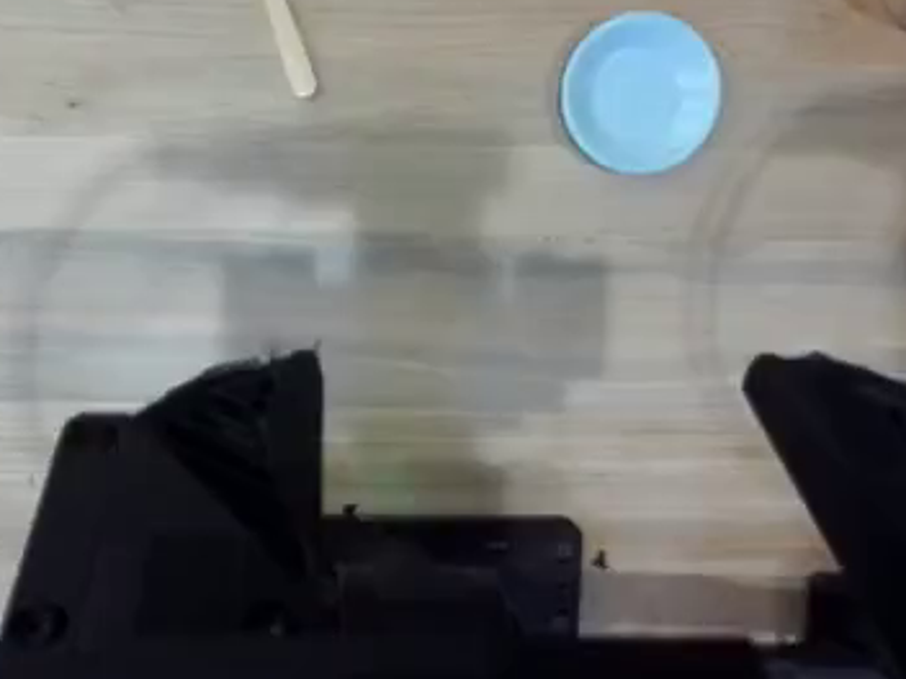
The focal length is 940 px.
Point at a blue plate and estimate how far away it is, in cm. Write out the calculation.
Pixel: (644, 70)
Endpoints: (562, 93), (721, 93)
Span in the image = 721 - 562 = 159 px
Physical span ≈ 7.8 cm
Depth = focal length · physical span / span in the image = 940 · 7.8 / 159 = 46.1 cm
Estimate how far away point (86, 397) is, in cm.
48.4
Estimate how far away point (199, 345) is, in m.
0.483
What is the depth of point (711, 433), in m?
0.495
